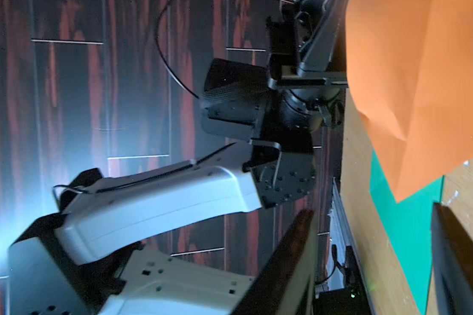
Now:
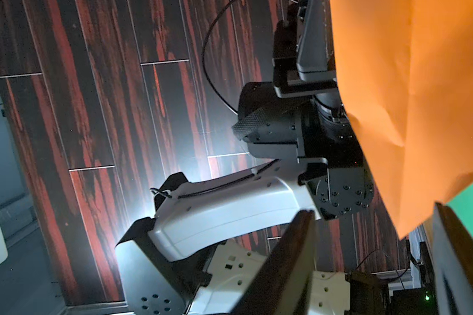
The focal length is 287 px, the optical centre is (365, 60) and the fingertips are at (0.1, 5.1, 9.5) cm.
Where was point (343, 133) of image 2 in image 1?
[300, 123]
